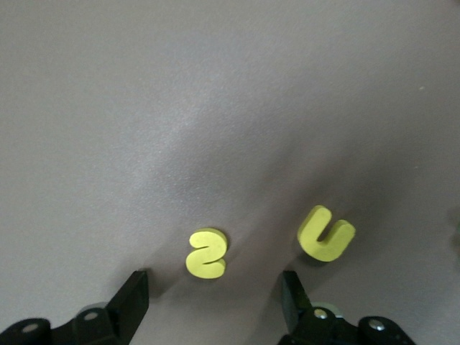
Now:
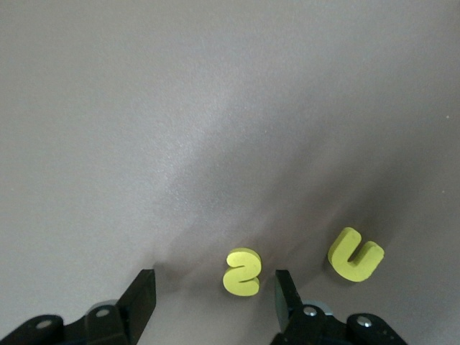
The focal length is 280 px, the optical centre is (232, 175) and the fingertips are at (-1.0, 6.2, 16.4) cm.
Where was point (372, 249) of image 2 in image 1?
[343, 227]
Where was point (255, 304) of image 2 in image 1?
[222, 287]
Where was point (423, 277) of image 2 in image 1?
[395, 255]
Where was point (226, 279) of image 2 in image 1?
[189, 261]
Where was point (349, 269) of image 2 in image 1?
[319, 248]
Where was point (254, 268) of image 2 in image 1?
[219, 249]
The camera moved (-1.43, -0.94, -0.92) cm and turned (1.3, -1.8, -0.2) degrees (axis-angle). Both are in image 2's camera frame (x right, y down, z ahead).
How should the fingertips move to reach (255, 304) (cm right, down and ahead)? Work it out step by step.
In image 1: (222, 287)
Lens distortion: small
Without the rotation = (222, 287) rotated by (-1.3, 1.8, 0.2) degrees = (230, 294)
Shift in x = 230 - 255 = -25 px
Pixels from centre = 230 - 232 = -2 px
Depth = (focal length · move right - pixels from centre · move ahead) / shift = (280 · (-1.43) - (-2) · (-0.92)) / (-25) = (-400.4 - 1.84) / (-25) = -402.24 / (-25) = 16.1 cm
Right of the camera = (x - centre x) · depth / focal length = (255 - 232) · 16.1 / 280 = 1.3 cm
Down from the camera = (y - centre y) · depth / focal length = (304 - 175) · 16.1 / 280 = 7.4 cm
Offset = (right, down, depth) - fingertips = (1.3, 7.4, 16.1) - (-1.0, 6.2, 16.4) = (2.3, 1.2, -0.3) cm
Is that point where the fingertips would close? maybe
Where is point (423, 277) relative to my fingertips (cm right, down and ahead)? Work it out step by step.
In image 1: (395, 255)
Lens distortion: small
Without the rotation = (395, 255) rotated by (-1.3, 1.8, 0.2) degrees = (408, 264)
Shift in x = 408 - 423 = -15 px
Pixels from centre = 408 - 232 = 176 px
Depth = (focal length · move right - pixels from centre · move ahead) / shift = (280 · (-1.43) - 176 · (-0.92)) / (-15) = (-400.4 - (-161.92)) / (-15) = -238.48 / (-15) = 15.9 cm
Right of the camera ≈ 11.0 cm
Down from the camera ≈ 5.8 cm
Offset = (right, down, depth) - fingertips = (11.0, 5.8, 15.9) - (-1.0, 6.2, 16.4) = (12.0, -0.4, -0.5) cm
Is that point where the fingertips would close? no
